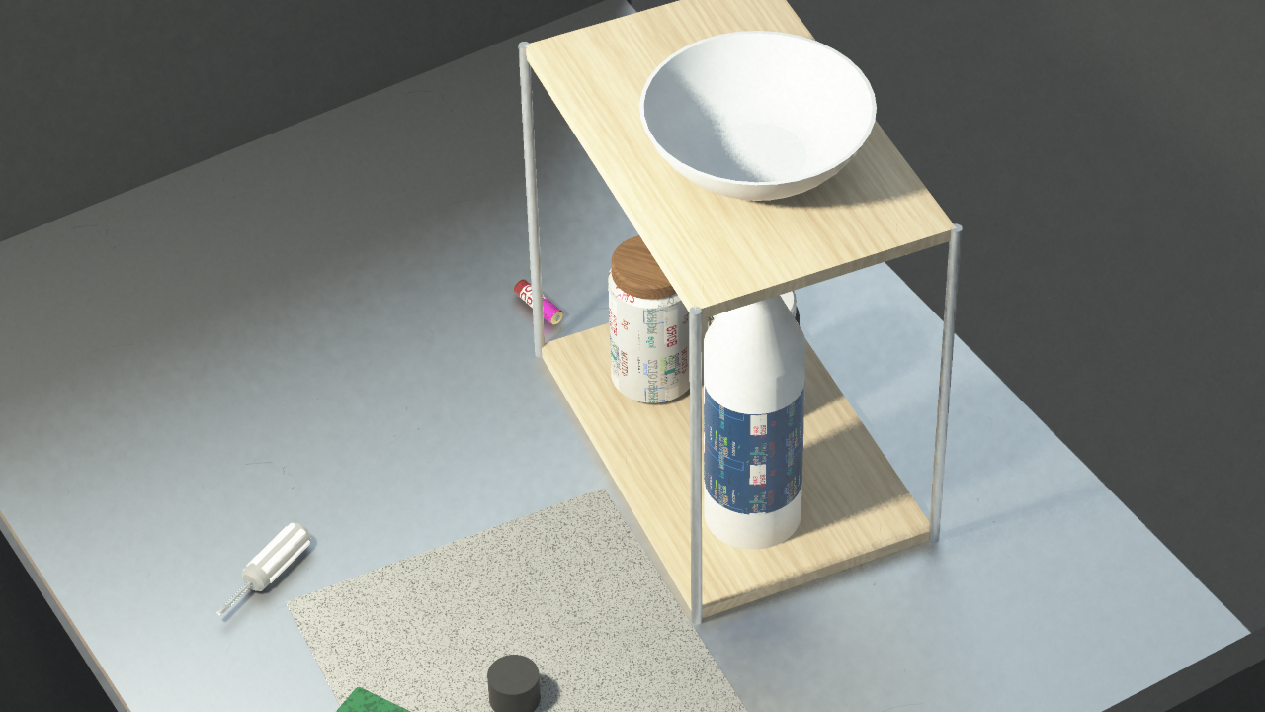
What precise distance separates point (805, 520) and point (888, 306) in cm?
26.2

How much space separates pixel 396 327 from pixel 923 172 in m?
1.656

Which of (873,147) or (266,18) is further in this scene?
(266,18)

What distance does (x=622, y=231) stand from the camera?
9.143 feet

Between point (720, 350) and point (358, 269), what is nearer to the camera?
point (720, 350)

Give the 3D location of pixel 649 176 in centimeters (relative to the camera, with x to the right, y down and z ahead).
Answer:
(1.2, -12.9, 234.4)

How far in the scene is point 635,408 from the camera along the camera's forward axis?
8.602ft

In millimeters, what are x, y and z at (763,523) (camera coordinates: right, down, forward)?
(100, 128, 2492)

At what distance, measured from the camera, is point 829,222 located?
7.564 feet

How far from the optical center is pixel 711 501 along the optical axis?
8.209 feet

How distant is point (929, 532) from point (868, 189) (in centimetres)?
32.7

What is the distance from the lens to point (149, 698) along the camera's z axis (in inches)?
95.75

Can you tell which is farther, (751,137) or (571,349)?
(571,349)

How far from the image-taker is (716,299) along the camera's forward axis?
225.3 centimetres

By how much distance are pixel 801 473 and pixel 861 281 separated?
293 mm

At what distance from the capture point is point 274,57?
2832mm

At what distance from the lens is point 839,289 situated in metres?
2.732
